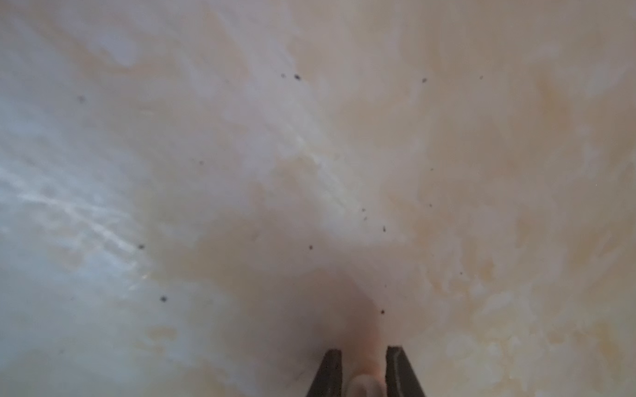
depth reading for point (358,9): 0.070 metres
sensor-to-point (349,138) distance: 0.079 metres
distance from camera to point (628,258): 0.130 metres
